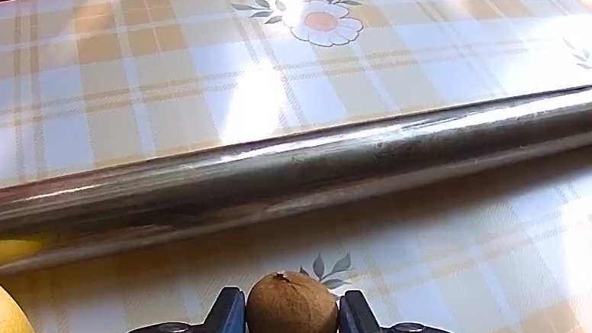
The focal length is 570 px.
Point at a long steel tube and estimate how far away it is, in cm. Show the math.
Pixel: (144, 203)
Endpoints: (247, 143), (262, 220)
Span in pixels = sqrt((262 - 247)^2 + (220 - 143)^2) = 78 px
Physical span ≈ 2.5 cm
Distance = focal length * physical span / span in pixels = 570 * 2.5 / 78 = 18.3 cm
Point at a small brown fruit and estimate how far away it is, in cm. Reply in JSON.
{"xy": [292, 310], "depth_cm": 14.8}
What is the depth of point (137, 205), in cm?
16.8
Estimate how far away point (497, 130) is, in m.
0.213
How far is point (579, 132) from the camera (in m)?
0.232
